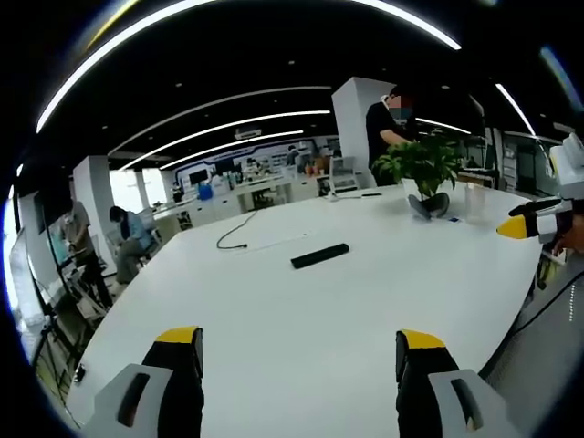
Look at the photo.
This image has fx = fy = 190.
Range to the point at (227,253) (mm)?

It's roughly 612 millimetres from the lens.

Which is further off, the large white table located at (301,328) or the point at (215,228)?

It would be the point at (215,228).

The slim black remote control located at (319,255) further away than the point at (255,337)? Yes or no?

yes

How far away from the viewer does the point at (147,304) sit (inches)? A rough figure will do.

Somewhere near 14 inches.

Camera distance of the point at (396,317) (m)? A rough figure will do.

0.26 metres from the camera.

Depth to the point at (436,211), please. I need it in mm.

I'd say 591 millimetres.

